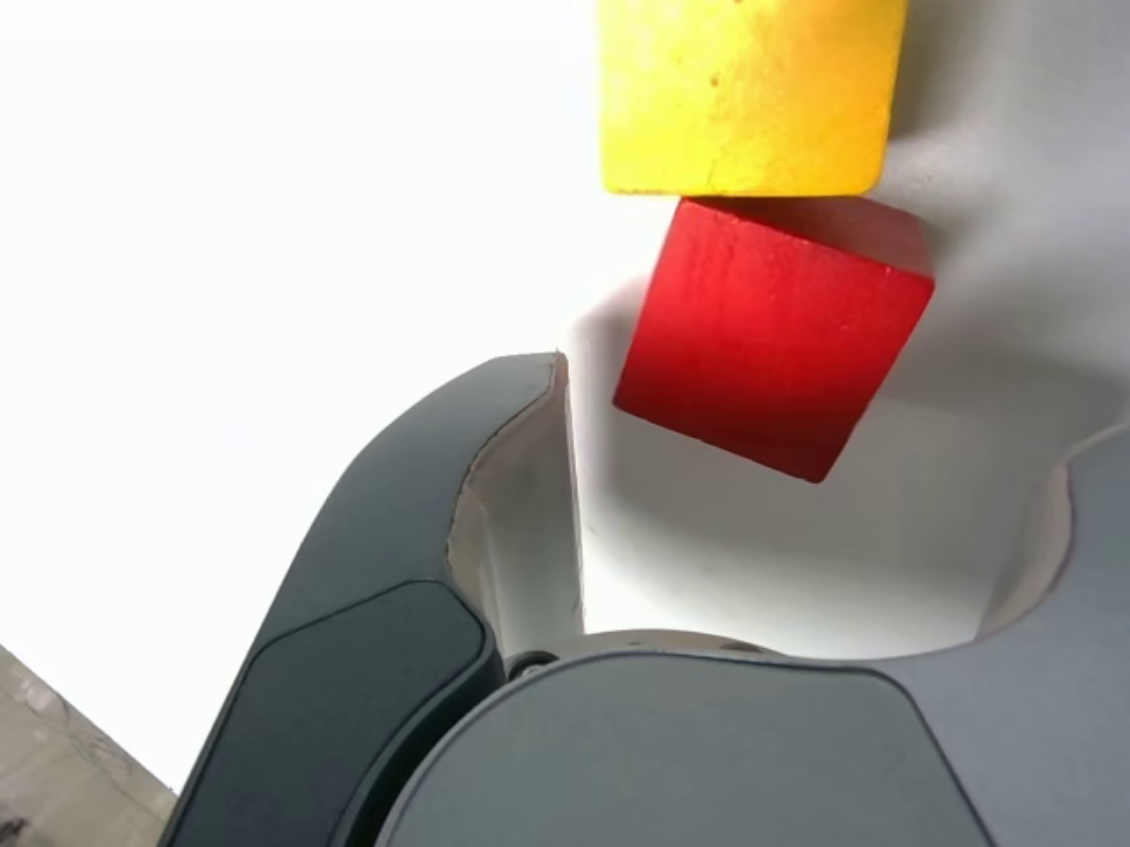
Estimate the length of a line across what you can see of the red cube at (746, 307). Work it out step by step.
Real span ≈ 4.0 cm
Edges: (653, 275), (893, 360)
Span in the image = √((893 − 653)² + (360 − 275)²) = 255 px
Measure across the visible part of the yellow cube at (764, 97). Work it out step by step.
Real span ≈ 3.9 cm
Edges: (602, 97), (890, 97)
Span in the image = 890 − 602 = 288 px
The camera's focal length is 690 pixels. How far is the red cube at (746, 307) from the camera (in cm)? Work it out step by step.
Distance from the camera = focal length × real span / span in the image = 690 × 4.0 / 255 = 10.8 cm
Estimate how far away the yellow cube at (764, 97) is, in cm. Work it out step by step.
Distance from the camera = focal length × real span / span in the image = 690 × 3.9 / 288 = 9.3 cm
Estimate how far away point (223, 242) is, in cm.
18.9
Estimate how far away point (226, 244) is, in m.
0.189
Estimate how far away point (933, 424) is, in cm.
14.9
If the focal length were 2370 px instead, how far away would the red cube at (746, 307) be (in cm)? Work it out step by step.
Distance from the camera = focal length × real span / span in the image = 2370 × 4.0 / 255 = 37.2 cm
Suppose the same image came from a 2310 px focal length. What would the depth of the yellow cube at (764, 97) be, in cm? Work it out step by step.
Distance from the camera = focal length × real span / span in the image = 2310 × 3.9 / 288 = 31.3 cm
